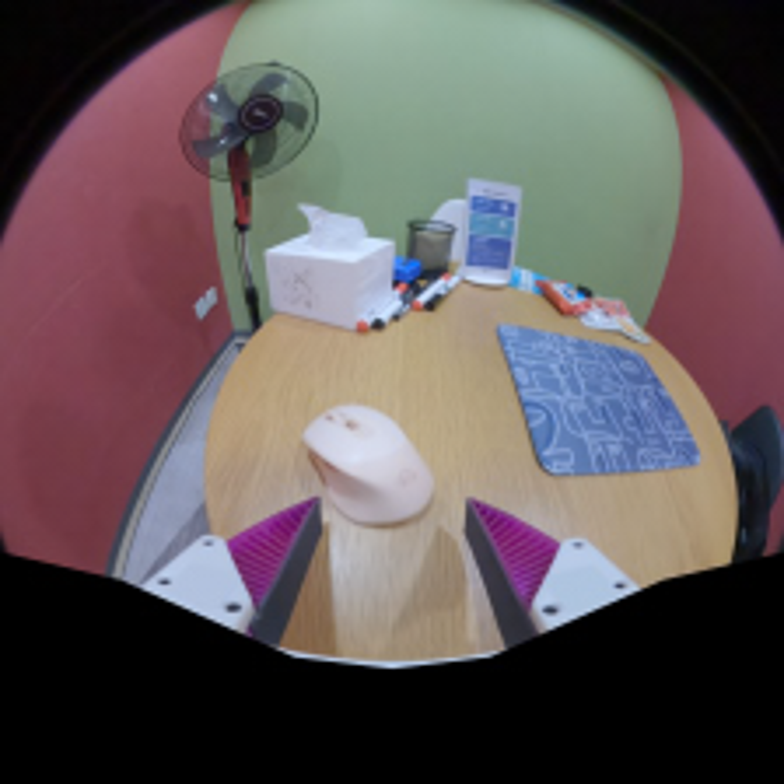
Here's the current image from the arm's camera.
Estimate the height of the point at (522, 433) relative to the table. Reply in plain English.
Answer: Its height is 0.0 centimetres.
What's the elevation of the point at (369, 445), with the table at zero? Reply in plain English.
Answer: It's 4.4 centimetres up.
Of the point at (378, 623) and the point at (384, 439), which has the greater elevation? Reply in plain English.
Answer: It's the point at (384, 439).
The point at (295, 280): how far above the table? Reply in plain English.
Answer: Its height is 5.7 centimetres.
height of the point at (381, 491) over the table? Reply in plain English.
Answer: It's 3.0 centimetres up.
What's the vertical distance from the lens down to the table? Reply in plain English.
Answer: It's 20.8 centimetres up.
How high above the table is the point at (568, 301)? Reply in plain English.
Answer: Its height is 2.2 centimetres.
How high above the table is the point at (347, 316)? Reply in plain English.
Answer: It's 1.9 centimetres up.
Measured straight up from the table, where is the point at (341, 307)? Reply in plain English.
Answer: It's 3.0 centimetres up.
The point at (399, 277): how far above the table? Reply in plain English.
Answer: It's 2.5 centimetres up.
